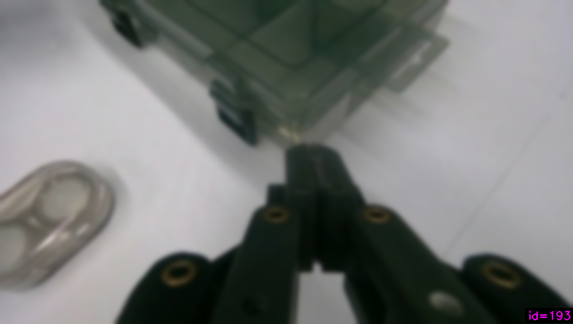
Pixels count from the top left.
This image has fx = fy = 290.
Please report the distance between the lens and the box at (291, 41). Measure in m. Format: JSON {"value_m": 0.125}
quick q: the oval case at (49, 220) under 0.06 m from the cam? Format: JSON {"value": false}
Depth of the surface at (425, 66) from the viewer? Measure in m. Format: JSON {"value_m": 0.130}
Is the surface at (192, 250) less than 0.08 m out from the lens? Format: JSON {"value": false}
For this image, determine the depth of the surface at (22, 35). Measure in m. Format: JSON {"value_m": 0.218}
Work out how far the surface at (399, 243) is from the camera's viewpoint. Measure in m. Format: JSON {"value_m": 0.062}
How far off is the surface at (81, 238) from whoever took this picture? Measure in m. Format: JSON {"value_m": 0.132}
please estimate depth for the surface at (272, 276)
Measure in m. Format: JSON {"value_m": 0.054}
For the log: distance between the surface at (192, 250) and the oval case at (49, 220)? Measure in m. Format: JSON {"value_m": 0.063}
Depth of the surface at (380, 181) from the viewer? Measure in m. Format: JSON {"value_m": 0.142}
